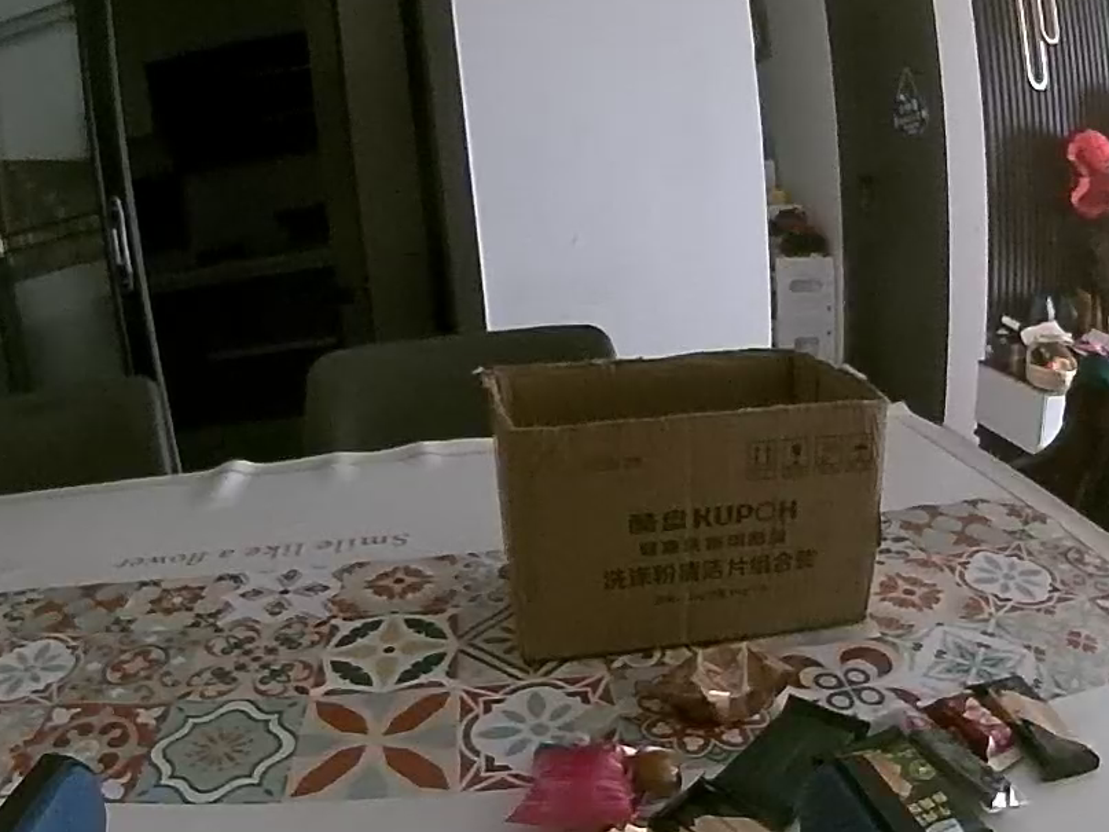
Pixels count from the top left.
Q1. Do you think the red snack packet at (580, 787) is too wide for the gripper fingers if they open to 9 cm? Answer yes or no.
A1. no

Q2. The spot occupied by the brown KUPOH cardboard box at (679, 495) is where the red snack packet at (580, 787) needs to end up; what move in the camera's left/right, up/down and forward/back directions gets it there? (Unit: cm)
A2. right by 6.9 cm, up by 13.5 cm, forward by 9.2 cm

